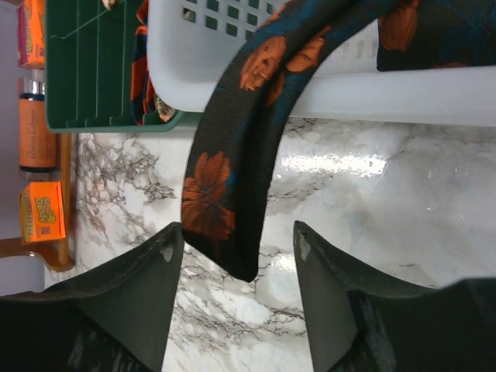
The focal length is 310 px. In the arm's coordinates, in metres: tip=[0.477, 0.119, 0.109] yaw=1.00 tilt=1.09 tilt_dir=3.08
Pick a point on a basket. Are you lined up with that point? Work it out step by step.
Basket: at (387, 93)
Where the gripper would land if it went straight down: (329, 215)
Gap right in the picture ≈ 0.078 m
Gap up in the picture ≈ 0.044 m
Picture right, in the arm's axes = (cos(yaw), sin(yaw)) = (cos(1.00), sin(1.00)) = (0.540, 0.841)
Picture up, in the arm's axes = (-sin(yaw), cos(yaw)) = (-0.841, 0.540)
Move = gap right × picture right + gap up × picture up = 0.078 × (0.540, 0.841) + 0.044 × (-0.841, 0.540) = (0.005, 0.089) m
Target = tip + move = (0.477, 0.119) + (0.005, 0.089) = (0.482, 0.208) m
Length of the move = √(0.005² + 0.089²) = 0.089 m
Lined up (within 0.02 m)? 0.089 ≥ 0.02, so no
